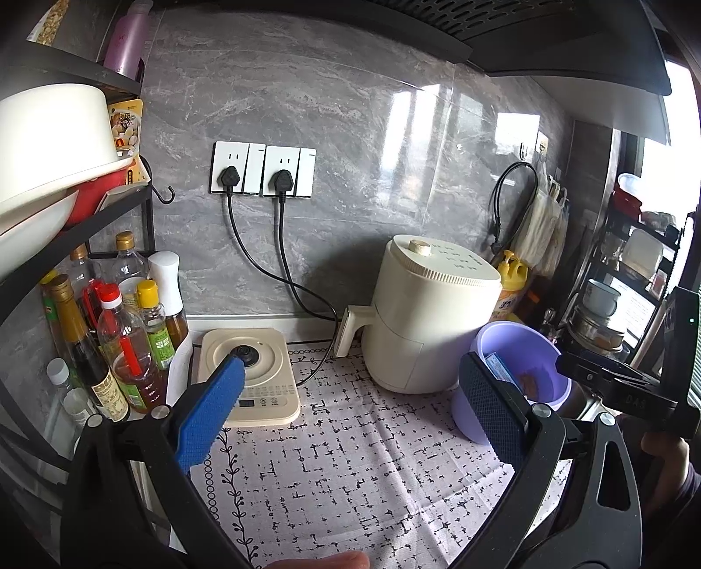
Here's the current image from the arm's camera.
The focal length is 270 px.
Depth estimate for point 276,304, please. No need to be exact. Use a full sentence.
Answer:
From the viewpoint of this photo, point 276,304 is 55 cm away.
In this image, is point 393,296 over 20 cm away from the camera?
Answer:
Yes.
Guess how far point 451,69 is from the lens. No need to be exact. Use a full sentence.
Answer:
Looking through the camera, point 451,69 is about 42 cm away.
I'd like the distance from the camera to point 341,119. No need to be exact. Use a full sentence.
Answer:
Point 341,119 lies at roughly 42 cm from the camera.
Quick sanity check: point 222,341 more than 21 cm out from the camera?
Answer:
Yes.
